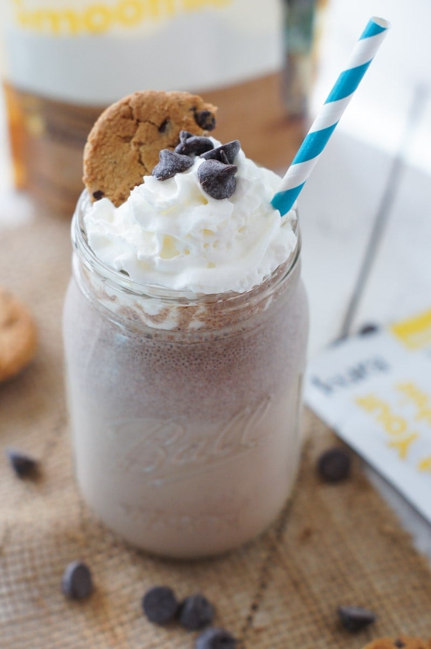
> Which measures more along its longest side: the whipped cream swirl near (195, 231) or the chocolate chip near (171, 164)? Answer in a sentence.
The whipped cream swirl is larger.
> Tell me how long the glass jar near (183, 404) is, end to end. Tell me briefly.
Best guess, 129mm.
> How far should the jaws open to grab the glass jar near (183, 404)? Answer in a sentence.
It's about 80mm across.
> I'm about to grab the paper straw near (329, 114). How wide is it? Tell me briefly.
Roughly 6mm.
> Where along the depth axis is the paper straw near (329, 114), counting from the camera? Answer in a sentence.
The depth is 329mm.
